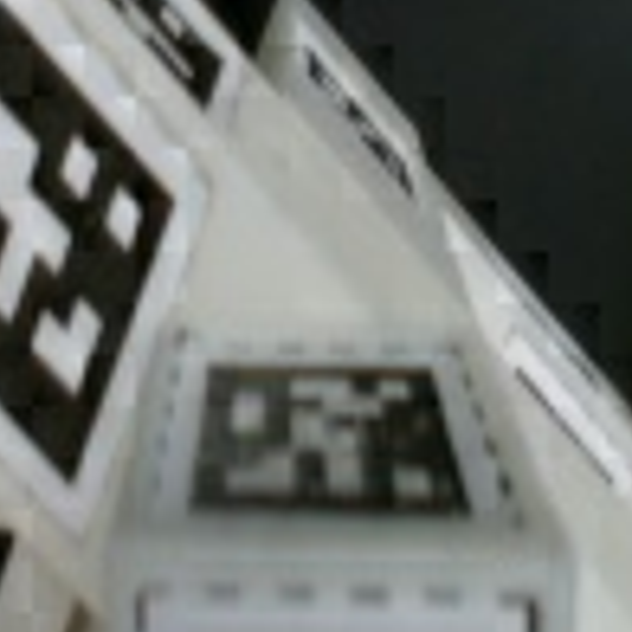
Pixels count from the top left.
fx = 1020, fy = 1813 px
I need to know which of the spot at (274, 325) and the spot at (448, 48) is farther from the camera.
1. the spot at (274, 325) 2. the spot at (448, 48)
2. the spot at (448, 48)
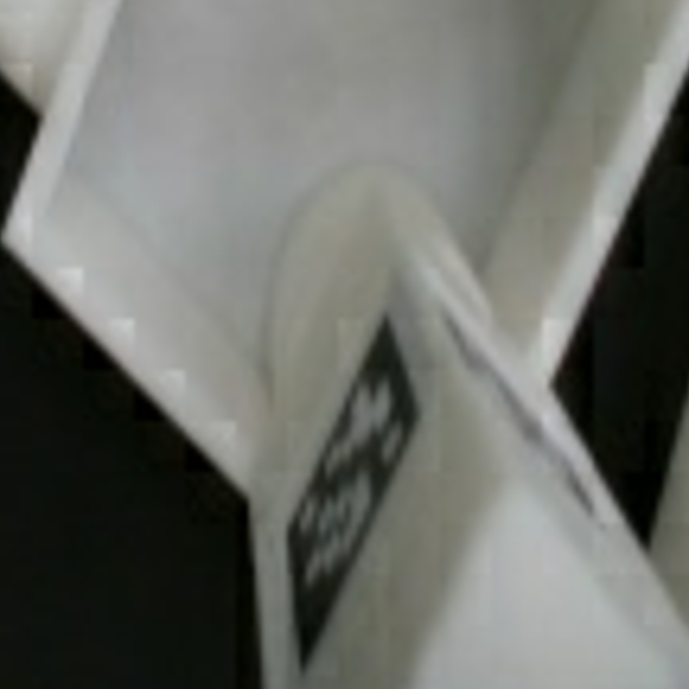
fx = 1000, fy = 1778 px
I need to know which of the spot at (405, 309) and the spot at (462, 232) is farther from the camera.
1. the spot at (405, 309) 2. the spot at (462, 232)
2. the spot at (462, 232)
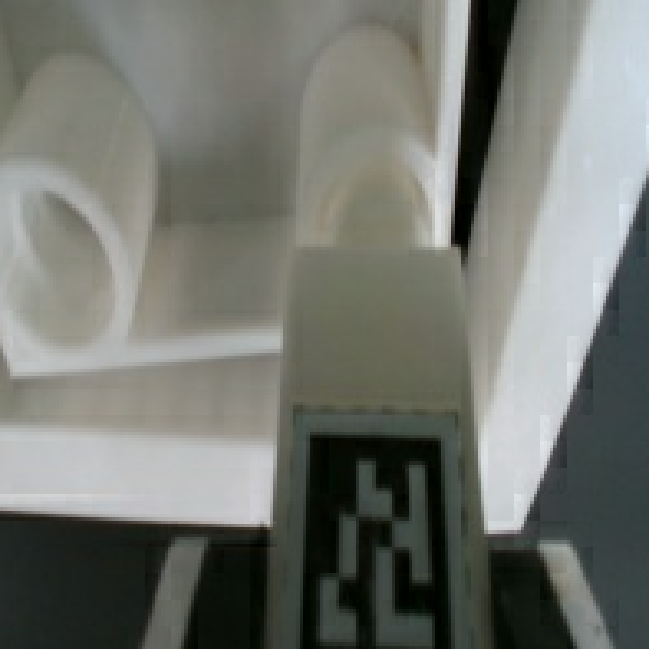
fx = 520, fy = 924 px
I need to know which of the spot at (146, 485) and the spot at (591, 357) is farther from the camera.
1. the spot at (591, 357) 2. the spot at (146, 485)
1. the spot at (591, 357)
